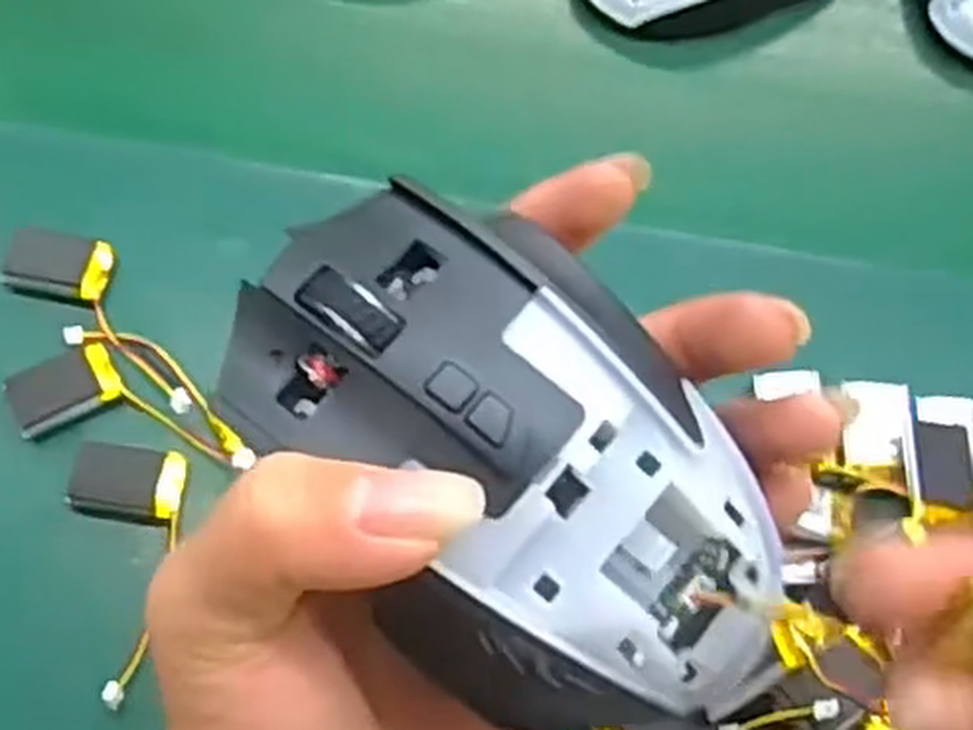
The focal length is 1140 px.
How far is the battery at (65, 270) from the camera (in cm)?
35.8
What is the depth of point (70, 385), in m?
0.341
